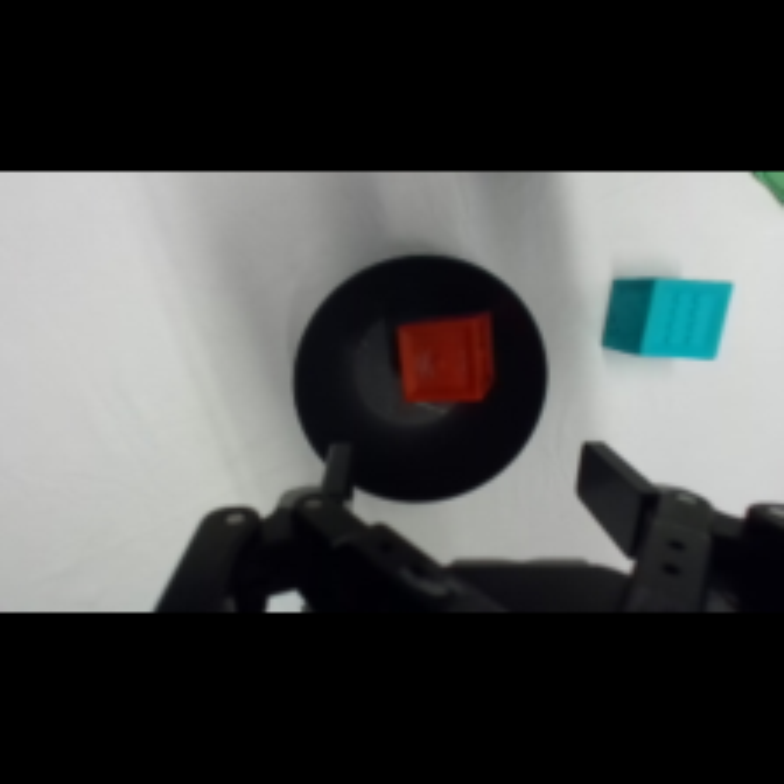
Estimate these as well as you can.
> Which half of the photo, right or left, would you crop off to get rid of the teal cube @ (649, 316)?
right
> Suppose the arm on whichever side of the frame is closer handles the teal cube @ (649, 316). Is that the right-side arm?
yes
